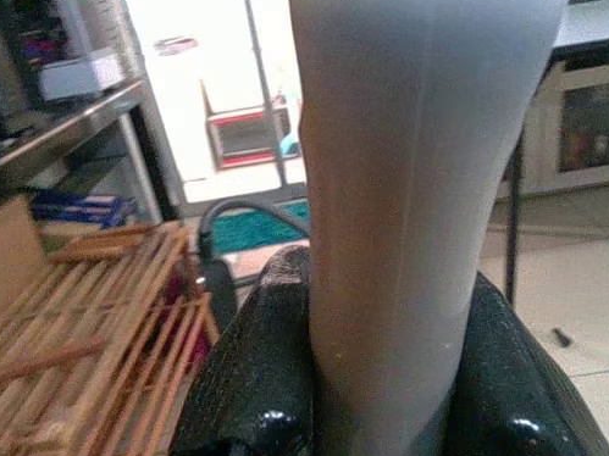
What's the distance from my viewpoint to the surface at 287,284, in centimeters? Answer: Around 7.1 cm
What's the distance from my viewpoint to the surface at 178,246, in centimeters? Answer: Around 96.5 cm
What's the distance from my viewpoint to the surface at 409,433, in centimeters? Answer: Around 6.3 cm
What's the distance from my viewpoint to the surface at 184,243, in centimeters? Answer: Around 99.4 cm
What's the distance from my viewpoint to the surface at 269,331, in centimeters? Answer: Around 6.4 cm
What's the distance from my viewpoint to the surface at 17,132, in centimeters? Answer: Around 99.4 cm
